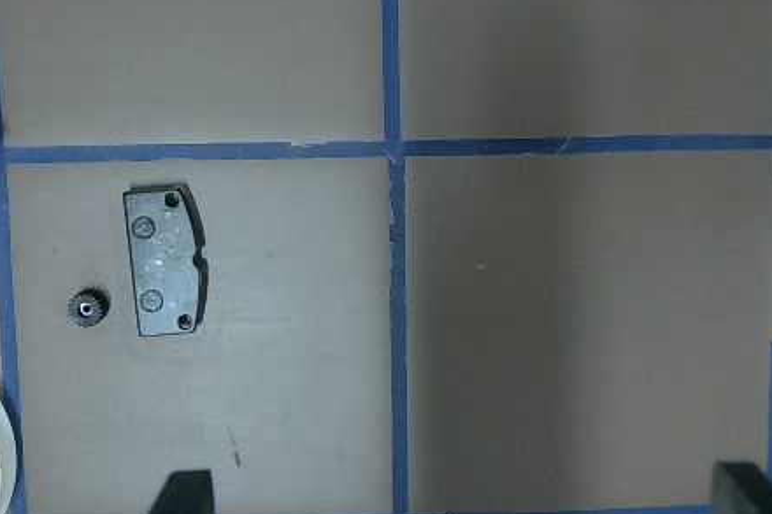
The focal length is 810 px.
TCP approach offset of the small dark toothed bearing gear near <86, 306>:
13.0 inches.
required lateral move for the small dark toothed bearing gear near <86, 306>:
Left.
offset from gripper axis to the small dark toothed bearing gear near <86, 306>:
Left 7.9 inches and down 2.0 inches.
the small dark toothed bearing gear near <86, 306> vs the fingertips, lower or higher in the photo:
Higher.
